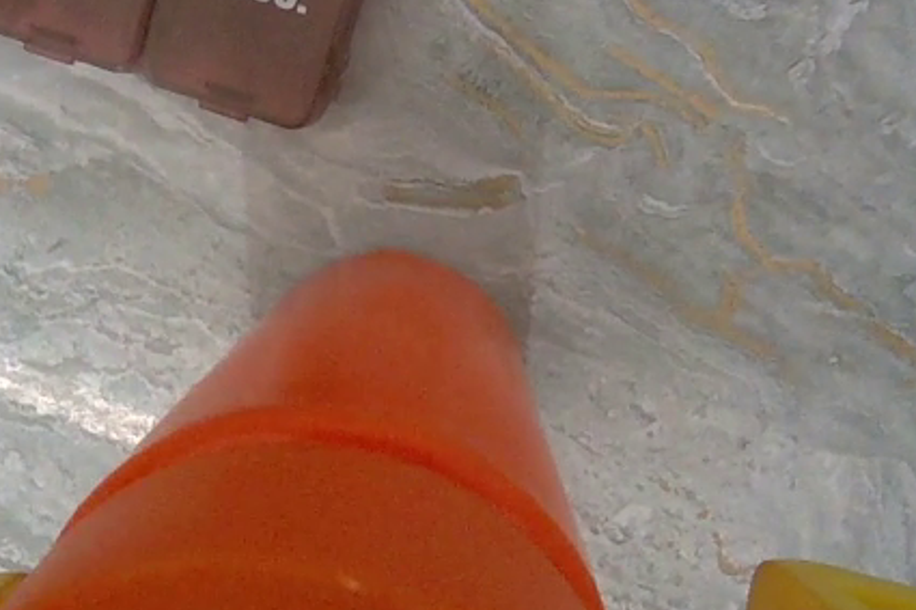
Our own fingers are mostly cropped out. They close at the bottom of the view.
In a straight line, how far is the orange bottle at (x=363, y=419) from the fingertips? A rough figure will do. Roughly 3 cm.
